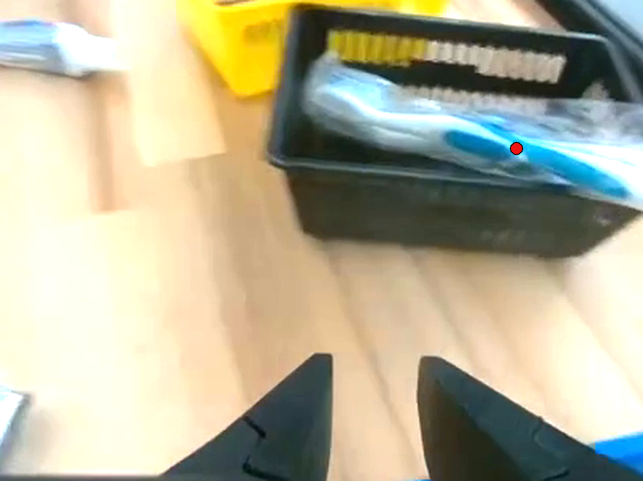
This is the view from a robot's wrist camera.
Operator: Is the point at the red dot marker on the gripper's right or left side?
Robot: Right.
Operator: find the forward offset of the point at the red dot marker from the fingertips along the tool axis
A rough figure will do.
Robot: About 4 inches, forward only.
